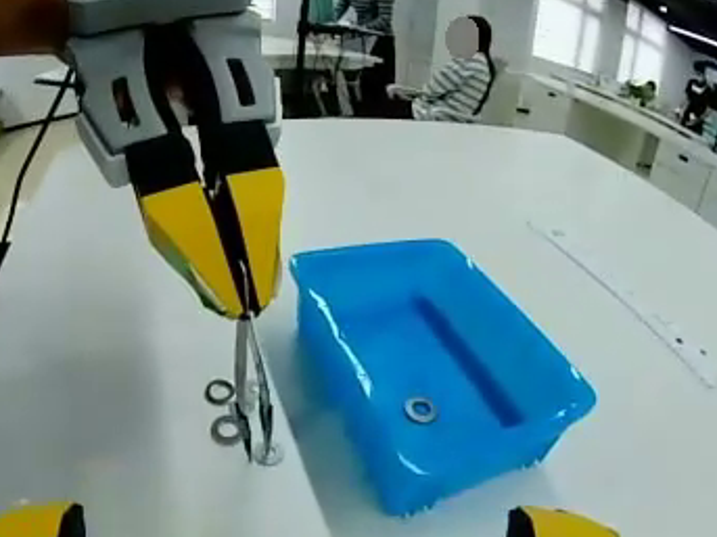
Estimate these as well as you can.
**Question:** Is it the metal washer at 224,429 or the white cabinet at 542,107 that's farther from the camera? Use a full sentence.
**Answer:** Of the metal washer at 224,429 and the white cabinet at 542,107, the one with the larger depth is the white cabinet.

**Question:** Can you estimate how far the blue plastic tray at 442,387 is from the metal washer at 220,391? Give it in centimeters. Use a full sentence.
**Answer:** The blue plastic tray at 442,387 lies at a distance from the metal washer at 220,391 of about 13.5 centimeters.

